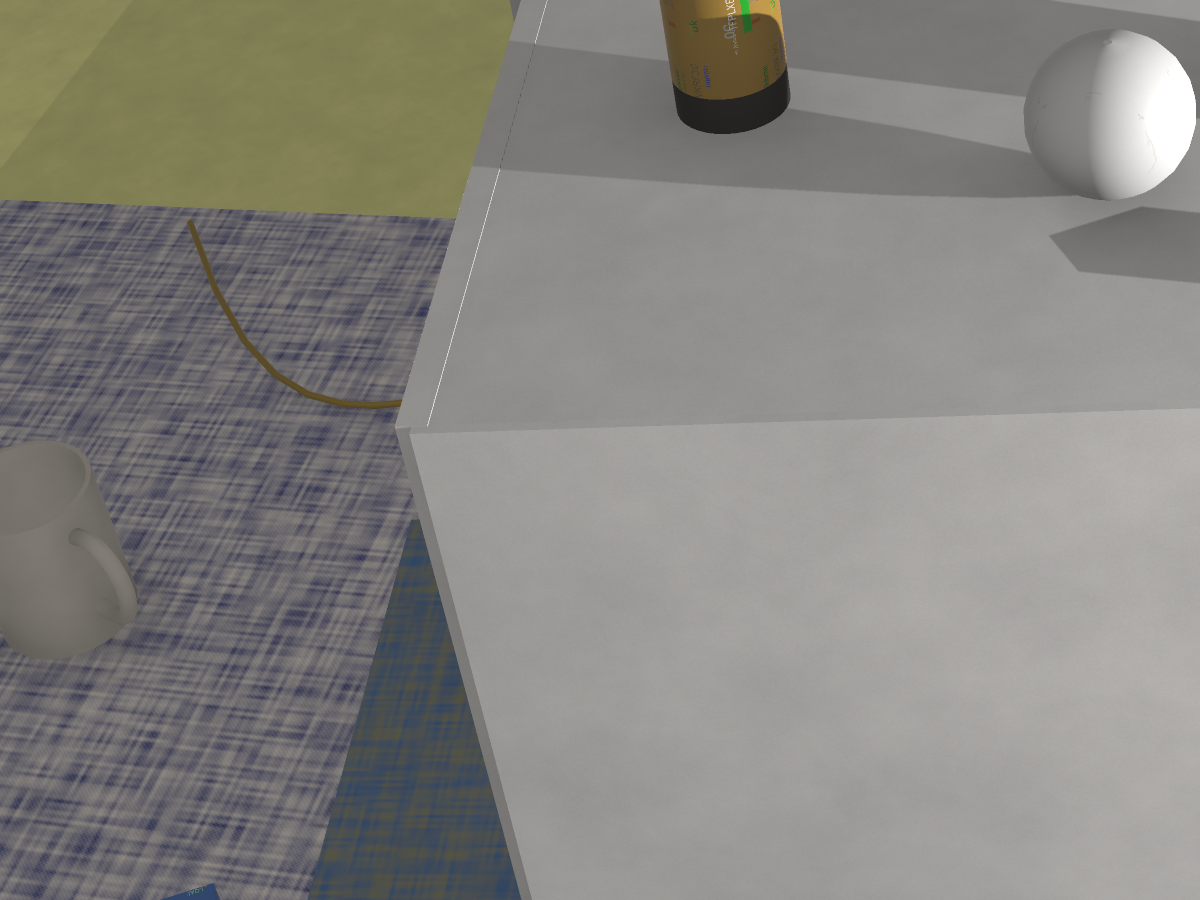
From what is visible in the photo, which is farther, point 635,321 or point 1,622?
point 1,622

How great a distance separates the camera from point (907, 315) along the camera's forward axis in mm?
803

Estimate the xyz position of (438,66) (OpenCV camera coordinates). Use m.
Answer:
(-0.210, -0.499, 3.197)

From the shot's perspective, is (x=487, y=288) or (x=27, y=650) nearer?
(x=487, y=288)

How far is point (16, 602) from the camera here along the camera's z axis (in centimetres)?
138.7

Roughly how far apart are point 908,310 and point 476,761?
1.843 ft

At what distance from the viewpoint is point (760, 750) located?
873 mm

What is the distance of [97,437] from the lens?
1568 millimetres

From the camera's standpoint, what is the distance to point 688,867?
92.1cm

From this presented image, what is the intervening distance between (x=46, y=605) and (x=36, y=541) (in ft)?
0.155

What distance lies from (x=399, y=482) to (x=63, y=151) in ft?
6.002

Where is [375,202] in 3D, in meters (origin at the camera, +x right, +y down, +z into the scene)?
(-0.272, -0.300, 2.975)

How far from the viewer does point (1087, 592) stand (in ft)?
2.633

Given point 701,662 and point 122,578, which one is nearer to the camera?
point 701,662

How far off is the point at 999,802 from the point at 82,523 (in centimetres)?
66.5

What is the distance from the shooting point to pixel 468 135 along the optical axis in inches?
120.39

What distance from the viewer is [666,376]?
2.618 ft

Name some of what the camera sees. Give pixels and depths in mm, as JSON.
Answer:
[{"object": "mug", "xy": [59, 556], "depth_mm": 1370}]
